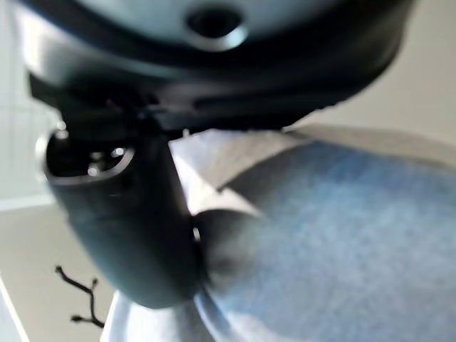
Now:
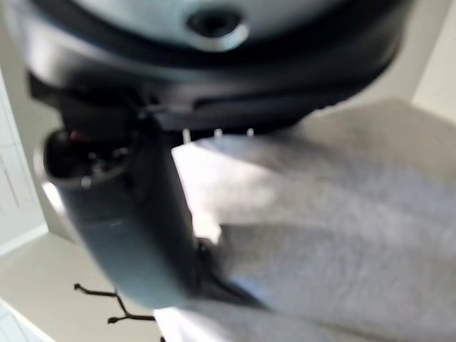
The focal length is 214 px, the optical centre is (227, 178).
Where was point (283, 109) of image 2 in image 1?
on the gripper
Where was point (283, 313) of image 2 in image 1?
out of view
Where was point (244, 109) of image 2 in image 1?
on the gripper
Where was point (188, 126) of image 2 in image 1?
on the gripper
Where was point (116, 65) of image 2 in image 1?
on the gripper
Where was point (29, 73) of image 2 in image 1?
on the gripper
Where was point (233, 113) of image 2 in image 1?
on the gripper
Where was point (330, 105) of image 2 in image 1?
on the gripper
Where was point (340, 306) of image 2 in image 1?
out of view
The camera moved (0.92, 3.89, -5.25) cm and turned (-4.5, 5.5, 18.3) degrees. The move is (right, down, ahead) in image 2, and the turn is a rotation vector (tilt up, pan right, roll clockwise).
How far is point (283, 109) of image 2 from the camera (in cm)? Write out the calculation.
Match in image 1: it moves with the camera, so can't triangulate
Depth by eye ≈ 6.3 cm
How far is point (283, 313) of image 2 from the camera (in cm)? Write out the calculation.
Match in image 1: out of view, so can't triangulate
Depth by eye ≈ 9.5 cm
